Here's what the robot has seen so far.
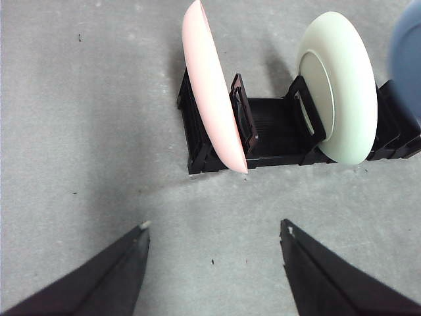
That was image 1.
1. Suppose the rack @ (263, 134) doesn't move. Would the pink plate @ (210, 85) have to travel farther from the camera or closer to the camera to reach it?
farther
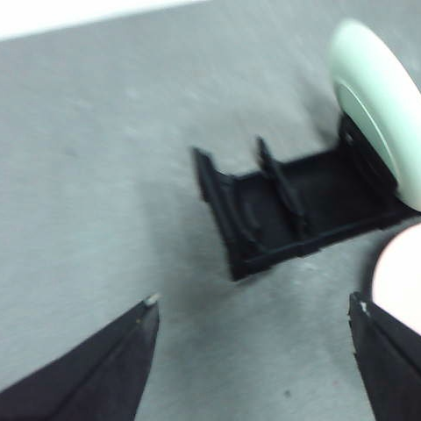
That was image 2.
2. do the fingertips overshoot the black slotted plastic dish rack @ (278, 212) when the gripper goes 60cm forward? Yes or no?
yes
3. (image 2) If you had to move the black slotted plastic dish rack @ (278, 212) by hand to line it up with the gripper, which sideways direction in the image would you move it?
left
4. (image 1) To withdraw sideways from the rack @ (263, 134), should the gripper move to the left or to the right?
left
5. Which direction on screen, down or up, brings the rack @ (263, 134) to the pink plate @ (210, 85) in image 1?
up
